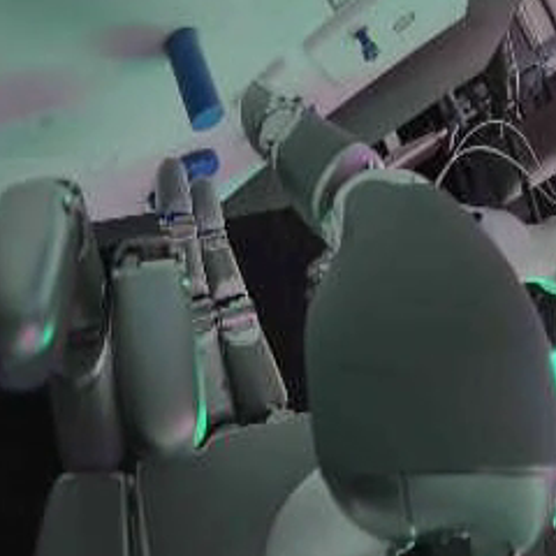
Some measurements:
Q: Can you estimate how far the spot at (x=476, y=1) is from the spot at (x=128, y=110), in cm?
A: The distance is about 36.5 cm.
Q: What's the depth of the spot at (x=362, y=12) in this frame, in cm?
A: The spot at (x=362, y=12) sits about 18.3 cm away.
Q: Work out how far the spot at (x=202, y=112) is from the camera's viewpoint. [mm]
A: I'd estimate 123 mm.
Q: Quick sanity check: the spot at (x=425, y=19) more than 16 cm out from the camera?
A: Yes.
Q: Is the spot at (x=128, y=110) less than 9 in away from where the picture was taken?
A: Yes.
